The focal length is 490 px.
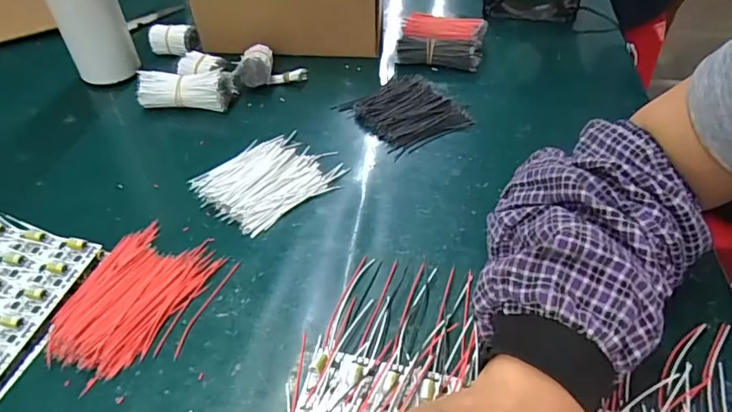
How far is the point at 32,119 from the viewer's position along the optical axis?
50.8 cm

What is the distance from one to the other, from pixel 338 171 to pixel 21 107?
0.363 meters

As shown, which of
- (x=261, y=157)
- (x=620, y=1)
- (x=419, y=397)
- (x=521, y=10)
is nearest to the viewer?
(x=419, y=397)

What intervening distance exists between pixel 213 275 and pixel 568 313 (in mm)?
246

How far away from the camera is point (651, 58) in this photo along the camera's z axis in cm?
125.2

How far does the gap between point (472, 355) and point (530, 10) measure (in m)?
0.521

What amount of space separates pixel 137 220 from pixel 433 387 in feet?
0.888

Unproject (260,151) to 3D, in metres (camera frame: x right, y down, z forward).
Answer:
(-0.099, -0.051, 0.456)

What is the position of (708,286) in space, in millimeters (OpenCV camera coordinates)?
(243, 57, 345)

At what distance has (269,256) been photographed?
376 mm

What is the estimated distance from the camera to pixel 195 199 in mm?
422

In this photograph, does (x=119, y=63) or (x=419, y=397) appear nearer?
(x=419, y=397)

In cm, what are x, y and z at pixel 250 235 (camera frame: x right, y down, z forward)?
(-9.3, 2.4, 39.2)

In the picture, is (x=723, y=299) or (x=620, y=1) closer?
(x=723, y=299)

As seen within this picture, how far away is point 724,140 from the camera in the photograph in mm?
284

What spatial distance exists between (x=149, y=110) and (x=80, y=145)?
79 millimetres

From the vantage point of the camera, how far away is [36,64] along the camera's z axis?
58.5cm

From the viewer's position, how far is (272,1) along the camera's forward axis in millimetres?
550

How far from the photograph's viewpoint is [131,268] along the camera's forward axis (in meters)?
0.359

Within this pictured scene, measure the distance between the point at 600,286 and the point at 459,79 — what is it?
34.8 cm

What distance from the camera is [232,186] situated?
0.421 metres

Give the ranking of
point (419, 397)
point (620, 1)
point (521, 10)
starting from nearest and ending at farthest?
point (419, 397) → point (521, 10) → point (620, 1)

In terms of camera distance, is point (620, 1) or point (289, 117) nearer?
point (289, 117)
